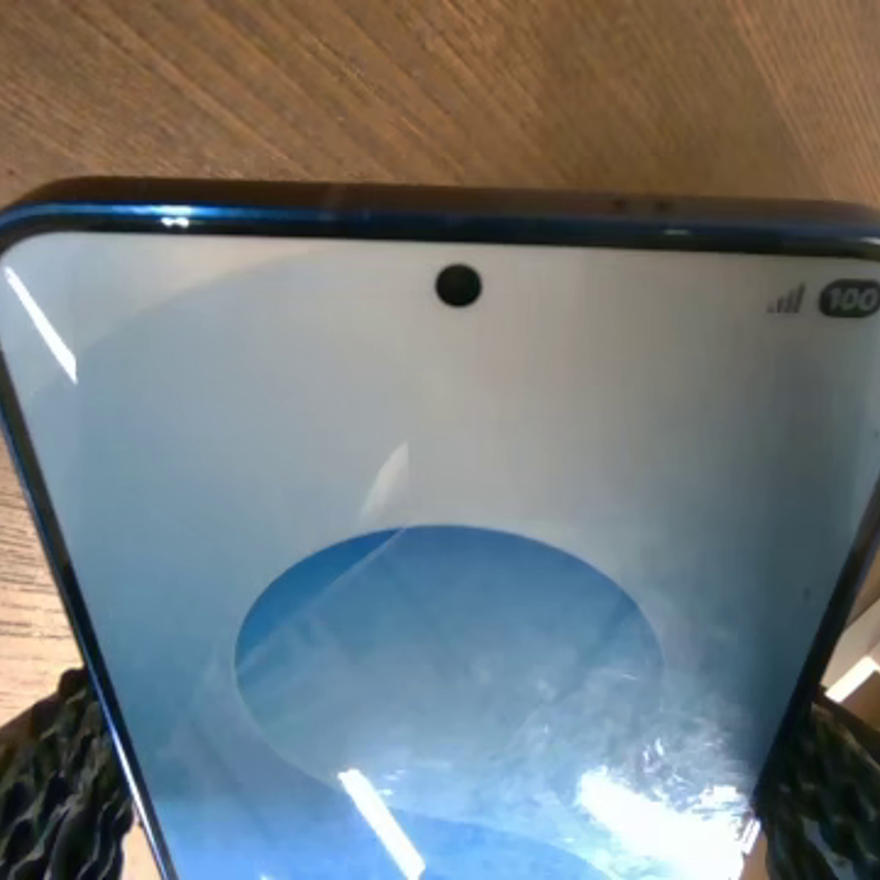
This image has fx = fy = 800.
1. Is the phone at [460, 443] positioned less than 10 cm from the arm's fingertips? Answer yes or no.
Yes.
